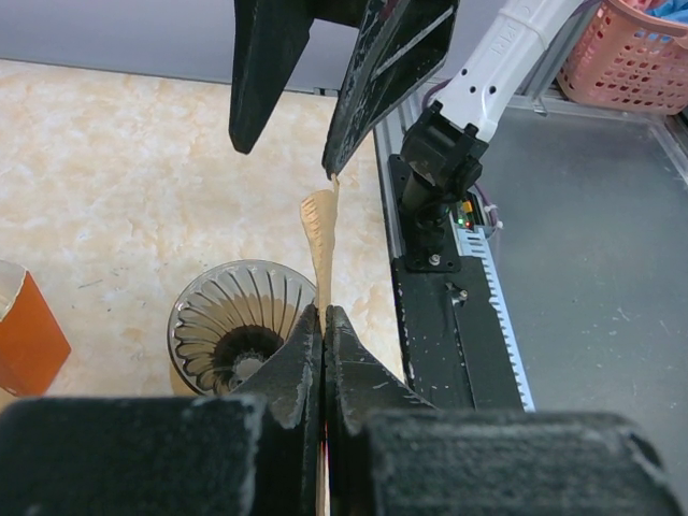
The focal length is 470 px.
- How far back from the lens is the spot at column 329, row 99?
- Approximately 0.736 m.
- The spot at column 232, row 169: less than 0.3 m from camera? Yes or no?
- No.
